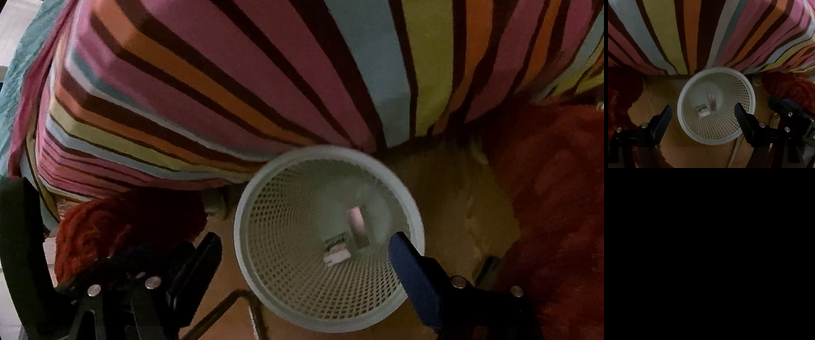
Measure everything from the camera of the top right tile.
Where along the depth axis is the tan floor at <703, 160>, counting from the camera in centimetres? 50.3
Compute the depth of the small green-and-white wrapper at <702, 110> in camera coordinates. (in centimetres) 44.2
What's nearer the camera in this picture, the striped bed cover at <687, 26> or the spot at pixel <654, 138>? spot at pixel <654, 138>
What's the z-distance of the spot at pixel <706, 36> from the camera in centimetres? 12.1
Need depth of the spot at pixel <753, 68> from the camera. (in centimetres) 28.7
